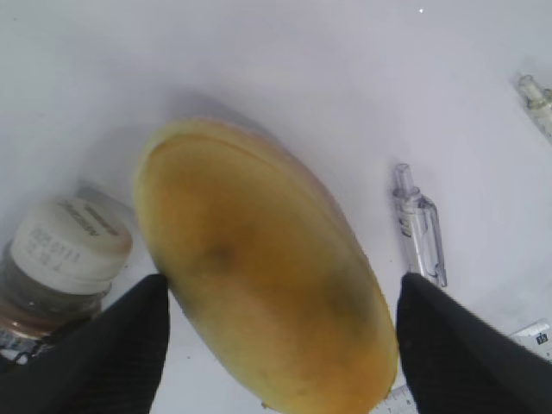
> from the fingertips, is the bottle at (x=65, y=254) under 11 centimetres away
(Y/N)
Y
